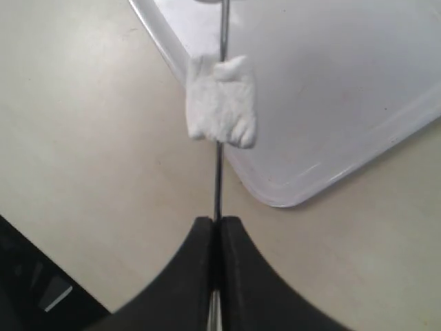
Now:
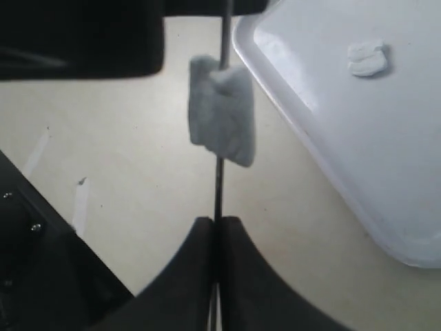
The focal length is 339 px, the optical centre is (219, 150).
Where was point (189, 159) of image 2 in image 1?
[85, 114]
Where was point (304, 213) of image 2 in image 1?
[192, 165]
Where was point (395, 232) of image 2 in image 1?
[262, 179]
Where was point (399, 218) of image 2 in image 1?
[266, 168]
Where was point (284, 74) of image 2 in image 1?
[177, 31]
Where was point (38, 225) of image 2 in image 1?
out of view
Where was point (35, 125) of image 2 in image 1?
out of view
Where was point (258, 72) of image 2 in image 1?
[152, 27]
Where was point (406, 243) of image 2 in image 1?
[270, 189]
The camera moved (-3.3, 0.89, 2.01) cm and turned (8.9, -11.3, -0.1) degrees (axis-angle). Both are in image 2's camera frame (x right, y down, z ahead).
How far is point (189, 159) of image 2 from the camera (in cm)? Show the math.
Match in image 1: (85, 114)
Lens distortion: small
Without the rotation = (85, 114) rotated by (-8.9, 11.3, 0.1) degrees = (158, 167)
Disparity in x = 158 - 189 = -31 px
Pixels from centre = 158 - 219 = -61 px
Depth = (focal length * move right - pixels from centre * move ahead) / disparity = (339 * (-3.3) - (-61) * 2.01) / (-31) = (-1118.7 - (-122.61)) / (-31) = -996.09 / (-31) = 32.1 cm
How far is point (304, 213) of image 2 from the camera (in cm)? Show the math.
Match in image 1: (192, 165)
Lens distortion: small
Without the rotation = (192, 165) rotated by (-8.9, 11.3, 0.1) degrees = (259, 219)
Disparity in x = 259 - 304 = -45 px
Pixels from centre = 259 - 219 = 40 px
Depth = (focal length * move right - pixels from centre * move ahead) / disparity = (339 * (-3.3) - 40 * 2.01) / (-45) = (-1118.7 - 80.4) / (-45) = -1199.1 / (-45) = 26.6 cm
